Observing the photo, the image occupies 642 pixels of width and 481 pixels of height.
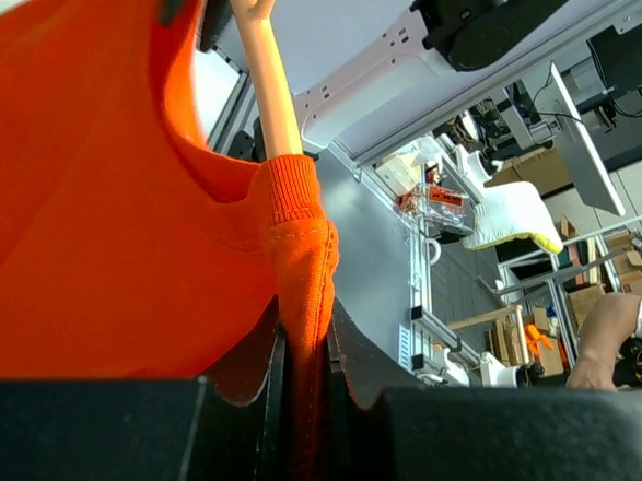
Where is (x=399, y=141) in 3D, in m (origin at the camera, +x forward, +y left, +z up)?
(0.900, -0.165, 0.207)

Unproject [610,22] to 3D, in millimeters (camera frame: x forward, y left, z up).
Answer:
(676, -457, 344)

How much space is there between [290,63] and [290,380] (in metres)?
0.817

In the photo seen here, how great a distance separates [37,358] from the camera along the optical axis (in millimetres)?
190

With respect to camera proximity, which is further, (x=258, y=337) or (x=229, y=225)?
(x=229, y=225)

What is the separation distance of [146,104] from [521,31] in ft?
1.204

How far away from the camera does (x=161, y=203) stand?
0.167 metres

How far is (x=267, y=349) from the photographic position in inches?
3.61

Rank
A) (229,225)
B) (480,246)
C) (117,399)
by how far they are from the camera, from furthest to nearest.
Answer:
(480,246) → (229,225) → (117,399)

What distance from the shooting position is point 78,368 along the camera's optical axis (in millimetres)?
178

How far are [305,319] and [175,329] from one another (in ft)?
0.253

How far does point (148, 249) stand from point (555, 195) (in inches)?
176.70

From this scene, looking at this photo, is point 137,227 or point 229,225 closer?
point 229,225

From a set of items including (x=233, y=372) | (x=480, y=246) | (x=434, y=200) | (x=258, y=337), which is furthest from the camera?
(x=480, y=246)

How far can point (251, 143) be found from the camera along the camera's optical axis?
686 mm

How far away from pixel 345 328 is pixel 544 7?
40.0 centimetres

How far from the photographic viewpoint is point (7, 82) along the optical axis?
20.1cm

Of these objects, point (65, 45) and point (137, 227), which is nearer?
point (137, 227)

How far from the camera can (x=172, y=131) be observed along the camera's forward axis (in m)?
0.165

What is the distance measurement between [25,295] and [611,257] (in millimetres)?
3950

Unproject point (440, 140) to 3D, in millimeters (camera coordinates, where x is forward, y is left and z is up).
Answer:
(1520, -422, 355)

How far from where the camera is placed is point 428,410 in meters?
0.036

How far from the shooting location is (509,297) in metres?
3.646
